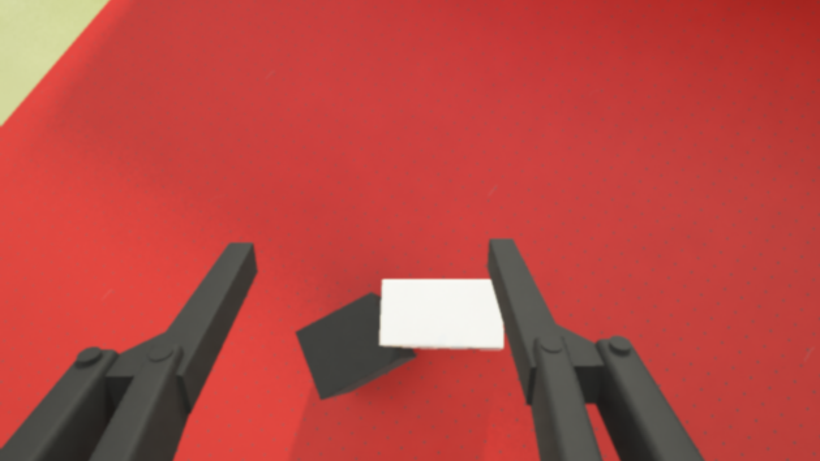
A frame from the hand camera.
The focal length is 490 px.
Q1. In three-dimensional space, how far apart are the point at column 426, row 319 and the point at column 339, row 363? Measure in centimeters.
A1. 10.1

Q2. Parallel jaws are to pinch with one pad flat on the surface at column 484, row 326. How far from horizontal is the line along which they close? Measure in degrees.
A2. 90

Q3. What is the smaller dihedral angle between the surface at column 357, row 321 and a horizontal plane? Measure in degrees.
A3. 0

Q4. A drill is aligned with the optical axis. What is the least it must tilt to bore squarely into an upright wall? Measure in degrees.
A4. 74

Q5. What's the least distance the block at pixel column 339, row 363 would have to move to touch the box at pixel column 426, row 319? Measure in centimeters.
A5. 0.5

